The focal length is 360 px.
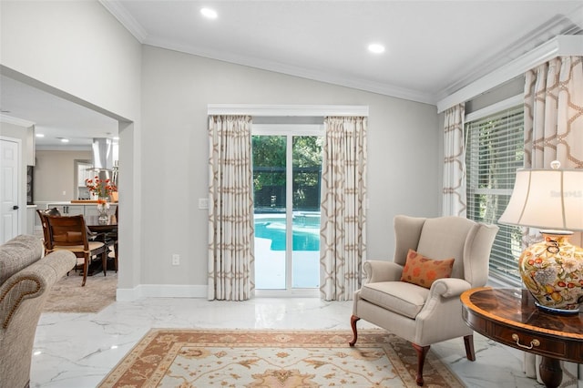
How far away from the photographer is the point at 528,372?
249 cm

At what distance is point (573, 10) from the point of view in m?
2.20

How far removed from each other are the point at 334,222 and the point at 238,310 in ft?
4.78

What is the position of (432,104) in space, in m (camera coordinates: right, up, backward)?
(1.69, 1.08, -4.32)

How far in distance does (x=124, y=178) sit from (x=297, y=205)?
6.60ft

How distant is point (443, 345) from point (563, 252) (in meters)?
1.55

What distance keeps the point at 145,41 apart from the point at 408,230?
3.61 meters

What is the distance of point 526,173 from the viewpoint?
6.39ft

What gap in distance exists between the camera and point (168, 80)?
425cm

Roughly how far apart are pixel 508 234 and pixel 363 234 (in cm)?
151

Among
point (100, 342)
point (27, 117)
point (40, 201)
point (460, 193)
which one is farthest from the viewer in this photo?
point (40, 201)

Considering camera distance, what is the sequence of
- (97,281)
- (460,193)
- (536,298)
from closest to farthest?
(536,298) → (460,193) → (97,281)

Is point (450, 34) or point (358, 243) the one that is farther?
point (358, 243)

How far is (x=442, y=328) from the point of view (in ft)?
8.25

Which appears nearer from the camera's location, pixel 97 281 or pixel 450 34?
pixel 450 34

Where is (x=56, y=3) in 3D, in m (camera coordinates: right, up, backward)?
(-1.70, 1.38, -2.61)

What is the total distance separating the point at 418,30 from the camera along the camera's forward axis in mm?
2834

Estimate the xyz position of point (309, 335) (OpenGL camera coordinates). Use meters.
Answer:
(0.16, -1.25, -3.18)

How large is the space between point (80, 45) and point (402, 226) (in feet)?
10.3

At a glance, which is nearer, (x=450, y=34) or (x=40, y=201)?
(x=450, y=34)

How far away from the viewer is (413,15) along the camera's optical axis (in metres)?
2.63

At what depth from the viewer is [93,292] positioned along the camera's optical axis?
4395 millimetres

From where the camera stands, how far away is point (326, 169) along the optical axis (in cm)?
423
